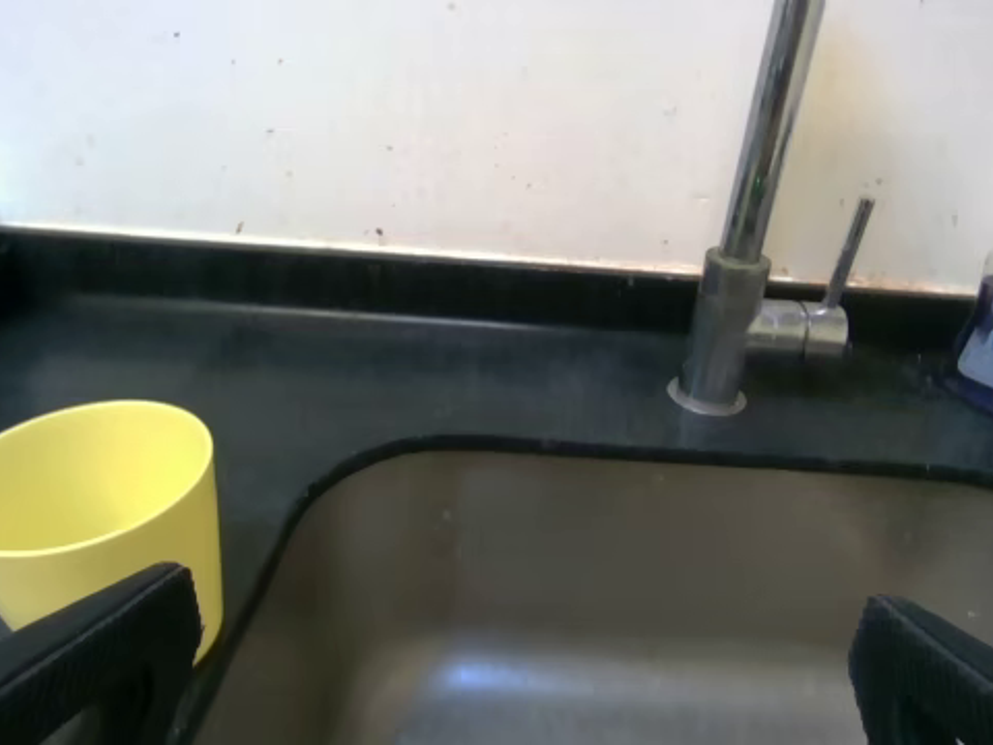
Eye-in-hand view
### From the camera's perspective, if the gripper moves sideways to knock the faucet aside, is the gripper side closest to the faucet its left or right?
right

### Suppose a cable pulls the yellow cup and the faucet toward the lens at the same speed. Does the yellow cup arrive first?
yes

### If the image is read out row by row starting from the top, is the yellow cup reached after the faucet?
yes

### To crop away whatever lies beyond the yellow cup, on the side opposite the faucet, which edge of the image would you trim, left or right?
left

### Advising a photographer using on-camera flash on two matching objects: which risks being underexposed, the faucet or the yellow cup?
the faucet

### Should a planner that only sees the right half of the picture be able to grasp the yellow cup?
no

